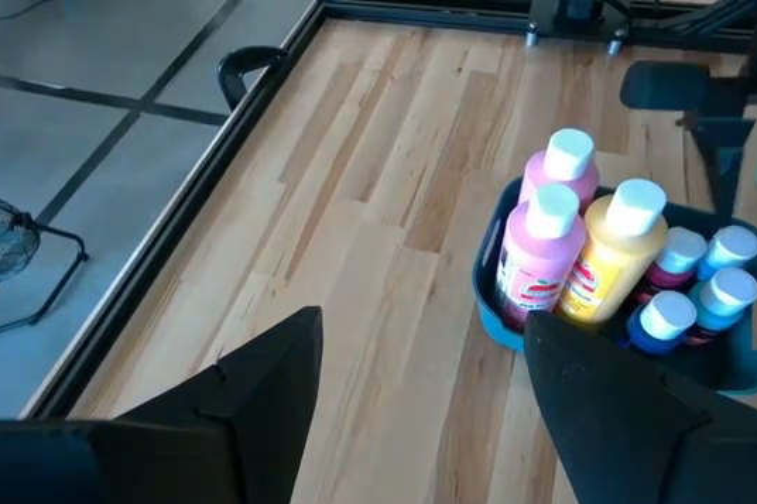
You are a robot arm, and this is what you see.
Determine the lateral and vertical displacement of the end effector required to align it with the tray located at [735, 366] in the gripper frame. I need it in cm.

right: 24.4 centimetres, down: 13.1 centimetres

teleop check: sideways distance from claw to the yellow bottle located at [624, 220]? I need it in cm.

right: 12.9 centimetres

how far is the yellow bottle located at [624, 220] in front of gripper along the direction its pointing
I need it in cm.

16.0 centimetres

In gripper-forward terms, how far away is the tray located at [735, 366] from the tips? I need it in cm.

18.6 centimetres

